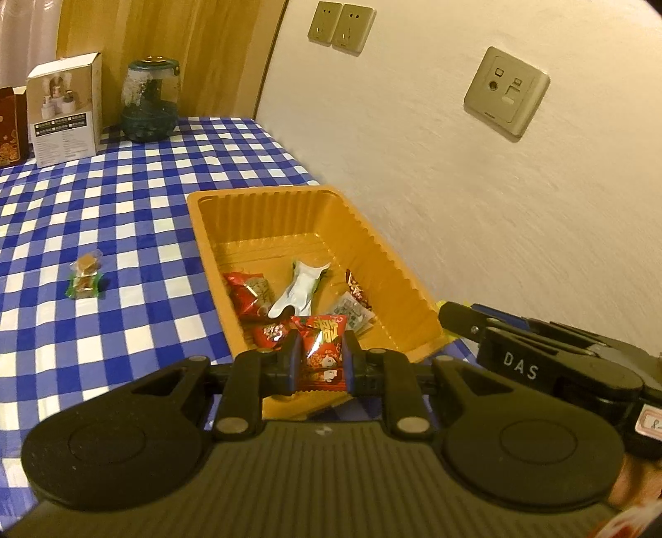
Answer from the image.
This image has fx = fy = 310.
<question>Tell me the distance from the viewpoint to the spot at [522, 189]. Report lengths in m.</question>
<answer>0.284 m</answer>
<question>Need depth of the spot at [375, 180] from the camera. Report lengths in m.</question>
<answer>0.464 m</answer>
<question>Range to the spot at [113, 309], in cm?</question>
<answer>26.8 cm</answer>
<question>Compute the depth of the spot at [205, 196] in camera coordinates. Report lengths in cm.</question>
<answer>34.0 cm</answer>
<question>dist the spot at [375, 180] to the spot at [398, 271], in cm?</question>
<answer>17.9 cm</answer>
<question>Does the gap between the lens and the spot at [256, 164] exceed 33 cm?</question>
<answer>yes</answer>
